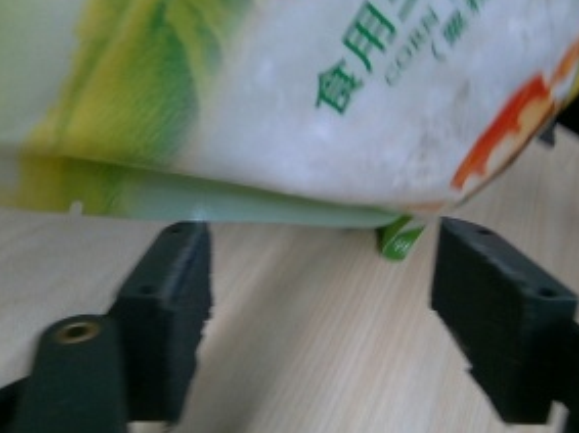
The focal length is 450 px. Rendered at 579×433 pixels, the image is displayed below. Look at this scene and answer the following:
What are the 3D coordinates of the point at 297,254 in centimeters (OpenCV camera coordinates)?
(0.3, 1.6, 18.2)

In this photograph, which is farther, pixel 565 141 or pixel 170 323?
pixel 565 141

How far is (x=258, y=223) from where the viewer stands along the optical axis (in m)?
0.185

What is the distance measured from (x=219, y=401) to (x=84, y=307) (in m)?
0.053

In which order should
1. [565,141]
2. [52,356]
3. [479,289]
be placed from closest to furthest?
[52,356] → [479,289] → [565,141]

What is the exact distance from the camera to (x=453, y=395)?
16.5cm

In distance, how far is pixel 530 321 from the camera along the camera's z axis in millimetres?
70

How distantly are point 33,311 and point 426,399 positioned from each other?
0.137 meters

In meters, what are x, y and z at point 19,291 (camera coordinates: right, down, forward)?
(-0.086, 0.024, 0.138)

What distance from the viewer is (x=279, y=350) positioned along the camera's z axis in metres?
0.155

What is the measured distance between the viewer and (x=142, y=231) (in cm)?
16.6

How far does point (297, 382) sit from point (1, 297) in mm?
98

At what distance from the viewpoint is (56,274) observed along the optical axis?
14.6 centimetres

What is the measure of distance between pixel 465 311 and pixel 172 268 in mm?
58

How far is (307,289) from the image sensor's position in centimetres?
17.4

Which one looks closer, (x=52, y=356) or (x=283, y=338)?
(x=52, y=356)

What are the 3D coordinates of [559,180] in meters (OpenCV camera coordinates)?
(0.174, -0.023, 0.286)

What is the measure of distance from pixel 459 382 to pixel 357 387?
44 mm

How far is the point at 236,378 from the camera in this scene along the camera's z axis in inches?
5.65

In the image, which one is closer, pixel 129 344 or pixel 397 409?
pixel 129 344

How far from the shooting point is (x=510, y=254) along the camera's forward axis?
84mm

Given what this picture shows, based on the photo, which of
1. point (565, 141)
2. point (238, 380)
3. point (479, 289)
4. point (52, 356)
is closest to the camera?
point (52, 356)
